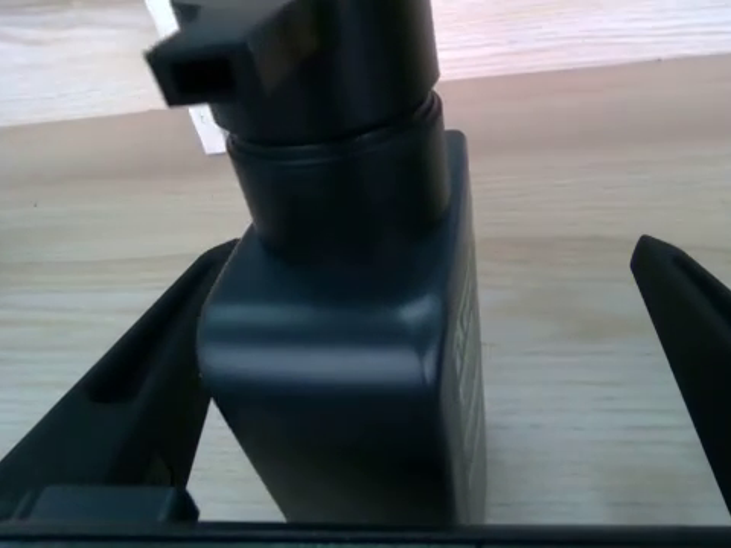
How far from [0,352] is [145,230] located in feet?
0.319

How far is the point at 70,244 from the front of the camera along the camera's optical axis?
318 mm

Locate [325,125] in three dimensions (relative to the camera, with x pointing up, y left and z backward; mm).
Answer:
(18, 5, -62)

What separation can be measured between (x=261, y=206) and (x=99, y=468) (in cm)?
4.0

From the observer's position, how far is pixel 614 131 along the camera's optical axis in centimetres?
29.4

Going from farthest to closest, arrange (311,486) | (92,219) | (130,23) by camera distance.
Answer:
(130,23), (92,219), (311,486)

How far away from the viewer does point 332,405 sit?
0.220 ft

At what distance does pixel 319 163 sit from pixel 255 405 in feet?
0.111

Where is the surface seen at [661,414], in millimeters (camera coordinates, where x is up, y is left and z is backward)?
(-46, -97, -158)

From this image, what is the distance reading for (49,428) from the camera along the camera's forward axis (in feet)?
0.247

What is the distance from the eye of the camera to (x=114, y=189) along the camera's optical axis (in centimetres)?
36.6

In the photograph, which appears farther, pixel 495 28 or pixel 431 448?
pixel 495 28

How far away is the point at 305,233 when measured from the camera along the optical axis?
0.072 m

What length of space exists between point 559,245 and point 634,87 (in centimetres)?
18.1

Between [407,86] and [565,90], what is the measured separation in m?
0.334

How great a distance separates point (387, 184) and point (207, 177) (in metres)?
0.308

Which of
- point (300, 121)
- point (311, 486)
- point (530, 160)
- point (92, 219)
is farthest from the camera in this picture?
point (92, 219)

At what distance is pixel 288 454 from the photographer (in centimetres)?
7.7

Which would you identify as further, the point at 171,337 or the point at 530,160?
the point at 530,160

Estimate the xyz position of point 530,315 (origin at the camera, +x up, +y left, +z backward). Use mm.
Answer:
(-17, -67, -201)

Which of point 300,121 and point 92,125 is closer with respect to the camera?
point 300,121

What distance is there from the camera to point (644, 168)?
0.260 metres

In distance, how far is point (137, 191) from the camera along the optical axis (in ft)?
1.173
